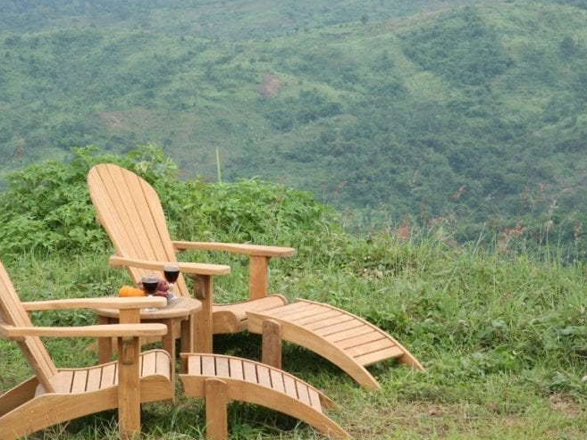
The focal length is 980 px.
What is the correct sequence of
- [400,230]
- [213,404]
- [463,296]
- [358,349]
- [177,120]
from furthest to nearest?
1. [177,120]
2. [400,230]
3. [463,296]
4. [358,349]
5. [213,404]

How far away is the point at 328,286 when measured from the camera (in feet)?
17.1

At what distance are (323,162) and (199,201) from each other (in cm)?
4133

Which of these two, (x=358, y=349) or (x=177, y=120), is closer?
(x=358, y=349)

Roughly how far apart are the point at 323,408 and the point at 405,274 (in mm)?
1751

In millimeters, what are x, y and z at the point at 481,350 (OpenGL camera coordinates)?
(834, -580, -4390)

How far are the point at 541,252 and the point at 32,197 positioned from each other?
3.25 metres

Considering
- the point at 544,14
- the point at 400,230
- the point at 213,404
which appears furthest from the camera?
the point at 544,14

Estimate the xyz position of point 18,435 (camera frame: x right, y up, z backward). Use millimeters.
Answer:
(-891, -701, -3142)

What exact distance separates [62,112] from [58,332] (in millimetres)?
52519

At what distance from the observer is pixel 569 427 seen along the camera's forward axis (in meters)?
3.49

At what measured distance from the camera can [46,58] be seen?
65.3 m

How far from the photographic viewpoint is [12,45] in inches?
2595

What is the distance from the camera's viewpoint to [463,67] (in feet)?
195

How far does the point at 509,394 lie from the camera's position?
3.86 meters

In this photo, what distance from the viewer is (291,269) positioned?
5.69 metres

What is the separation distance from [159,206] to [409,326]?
1.32 meters

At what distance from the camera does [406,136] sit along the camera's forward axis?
48.0m

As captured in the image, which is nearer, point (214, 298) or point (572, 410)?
point (572, 410)

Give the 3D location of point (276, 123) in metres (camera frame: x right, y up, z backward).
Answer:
(-0.93, 5.30, -53.51)

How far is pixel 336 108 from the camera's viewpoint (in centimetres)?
5487

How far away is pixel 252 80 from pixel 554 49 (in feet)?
59.8

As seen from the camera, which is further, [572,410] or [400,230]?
[400,230]
